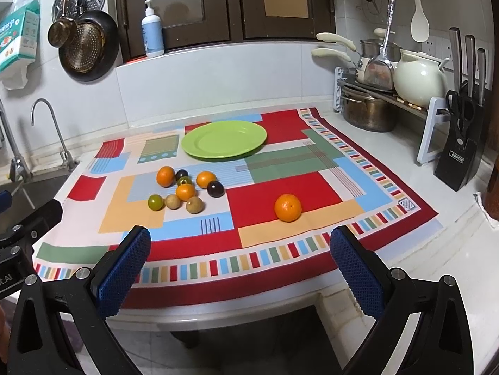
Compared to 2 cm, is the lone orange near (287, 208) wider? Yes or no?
Yes.
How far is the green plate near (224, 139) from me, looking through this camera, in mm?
About 569 mm.
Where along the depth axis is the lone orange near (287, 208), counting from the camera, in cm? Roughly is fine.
About 30 cm.
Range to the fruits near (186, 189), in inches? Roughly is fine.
About 14 in.
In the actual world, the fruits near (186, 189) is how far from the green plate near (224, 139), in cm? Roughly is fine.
About 24 cm.
